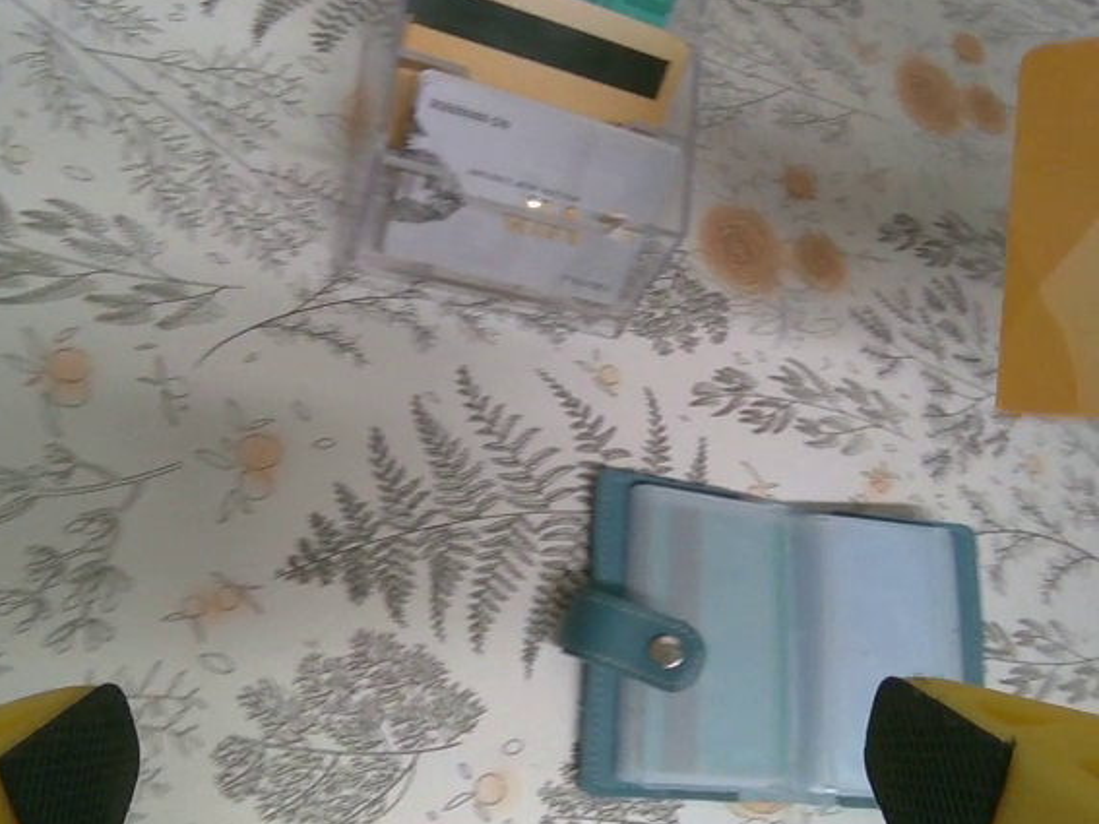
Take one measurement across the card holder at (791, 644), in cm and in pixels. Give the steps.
Actual span ≈ 10.2 cm
Edges: (749, 799), (797, 504)
Span in the image = √((797 - 749)² + (799 - 504)²) = 299 px
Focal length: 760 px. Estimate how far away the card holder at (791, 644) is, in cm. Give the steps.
Depth = focal length × actual span / span in the image = 760 × 10.2 / 299 = 25.9 cm
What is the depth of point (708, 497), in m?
0.263
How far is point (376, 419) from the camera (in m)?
0.240
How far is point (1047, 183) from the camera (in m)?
0.170
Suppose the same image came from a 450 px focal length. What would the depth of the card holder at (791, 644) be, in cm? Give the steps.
Depth = focal length × actual span / span in the image = 450 × 10.2 / 299 = 15.4 cm
